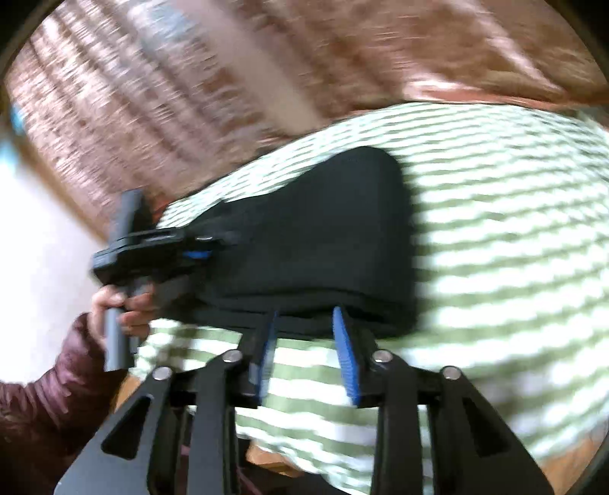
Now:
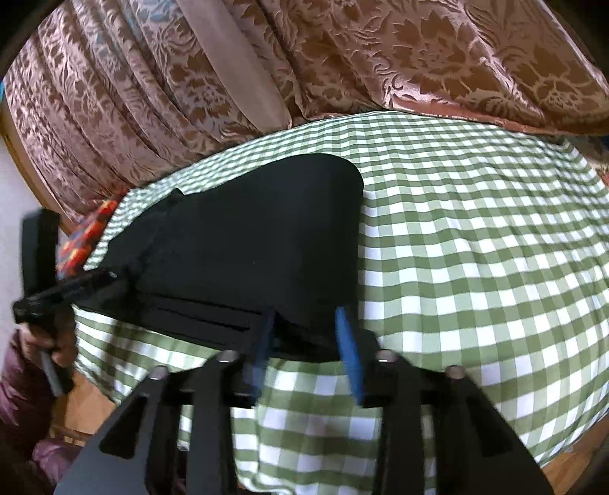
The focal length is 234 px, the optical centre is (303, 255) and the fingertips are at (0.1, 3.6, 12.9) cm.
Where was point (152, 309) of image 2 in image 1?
[215, 309]
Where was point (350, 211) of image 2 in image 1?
[401, 203]
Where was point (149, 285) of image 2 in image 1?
[211, 286]
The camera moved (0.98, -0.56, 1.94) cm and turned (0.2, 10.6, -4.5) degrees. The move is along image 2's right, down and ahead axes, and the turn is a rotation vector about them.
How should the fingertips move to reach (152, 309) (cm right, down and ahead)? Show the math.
In image 1: (215, 309)
Lens distortion: too large to triangulate
Depth by eye ≈ 19.5 cm
Right of the camera ≈ -15.1 cm
Down from the camera ≈ 5.4 cm
Offset = (right, down, depth) - fingertips = (-15.1, 5.4, 19.5) - (0.1, 3.6, 12.9) = (-15.2, 1.8, 6.6) cm
Is that point where the fingertips would close? no
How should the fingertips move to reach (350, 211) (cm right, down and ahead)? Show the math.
In image 1: (401, 203)
Lens distortion: small
Corrected for the turn = (401, 203) rotated by (-0.2, -10.6, 4.5) degrees = (357, 213)
Shift in x = 357 - 350 = 7 px, too small to triangulate
Depth by eye ≈ 18.0 cm
Right of the camera = (x - centre x) · depth / focal length = (350 - 303) · 18.0 / 234 = 3.6 cm
Down from the camera = (y - centre y) · depth / focal length = (211 - 255) · 18.0 / 234 = -3.4 cm
Offset = (right, down, depth) - fingertips = (3.6, -3.4, 18.0) - (0.1, 3.6, 12.9) = (3.5, -7.0, 5.1) cm
Is that point where the fingertips would close? no
